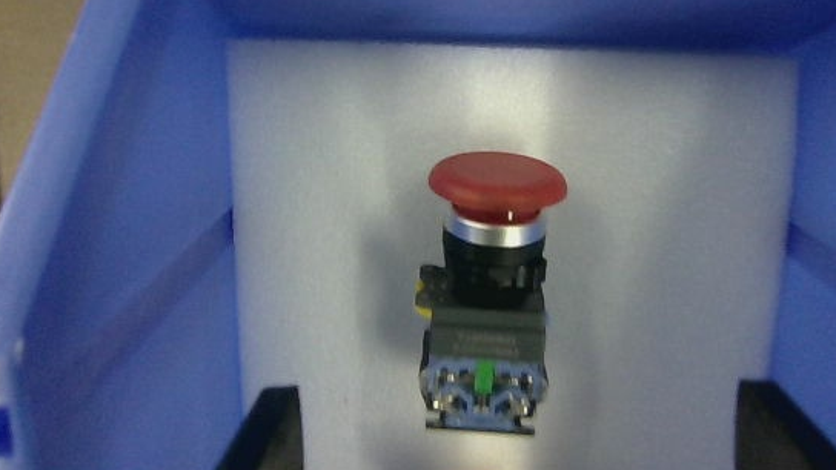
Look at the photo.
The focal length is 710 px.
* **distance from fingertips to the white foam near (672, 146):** 98 millimetres.
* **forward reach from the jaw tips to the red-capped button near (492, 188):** 35 millimetres.
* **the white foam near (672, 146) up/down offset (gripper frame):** 49 millimetres up.
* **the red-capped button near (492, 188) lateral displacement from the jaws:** 4 millimetres left.
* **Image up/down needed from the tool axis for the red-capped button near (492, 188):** Up.
